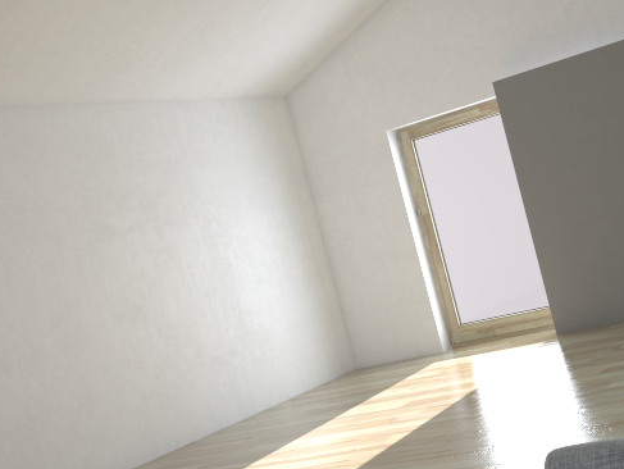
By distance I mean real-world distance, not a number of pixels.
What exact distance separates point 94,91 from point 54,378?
2.25 m

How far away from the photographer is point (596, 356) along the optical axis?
787cm

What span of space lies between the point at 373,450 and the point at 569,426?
1.28m

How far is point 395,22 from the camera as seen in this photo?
10513 millimetres

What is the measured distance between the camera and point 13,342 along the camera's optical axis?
780 centimetres

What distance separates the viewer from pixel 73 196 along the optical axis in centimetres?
857

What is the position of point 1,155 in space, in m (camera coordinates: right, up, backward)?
(-2.16, 0.55, -8.10)

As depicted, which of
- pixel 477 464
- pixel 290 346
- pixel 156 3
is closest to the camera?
pixel 477 464

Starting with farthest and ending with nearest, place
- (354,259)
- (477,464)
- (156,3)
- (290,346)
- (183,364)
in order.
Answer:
(354,259)
(290,346)
(183,364)
(156,3)
(477,464)

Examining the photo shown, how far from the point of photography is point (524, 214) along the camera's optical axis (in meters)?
10.3

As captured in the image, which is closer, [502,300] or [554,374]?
[554,374]

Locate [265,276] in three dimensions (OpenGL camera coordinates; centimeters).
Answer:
(-41, -38, -1030)

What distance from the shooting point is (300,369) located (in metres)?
10.4

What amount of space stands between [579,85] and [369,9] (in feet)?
7.23

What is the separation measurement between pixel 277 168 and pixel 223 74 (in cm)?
126

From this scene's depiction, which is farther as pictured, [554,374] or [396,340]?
[396,340]

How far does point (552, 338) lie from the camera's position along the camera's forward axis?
9487 millimetres

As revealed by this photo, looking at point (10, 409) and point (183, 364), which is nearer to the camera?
point (10, 409)

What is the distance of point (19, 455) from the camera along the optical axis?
7.62 metres

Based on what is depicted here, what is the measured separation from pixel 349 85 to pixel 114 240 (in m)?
3.12

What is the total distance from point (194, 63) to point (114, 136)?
35.7 inches

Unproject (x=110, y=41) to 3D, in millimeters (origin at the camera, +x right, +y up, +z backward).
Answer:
(-1434, 1376, -8281)

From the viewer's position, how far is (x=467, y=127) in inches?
413
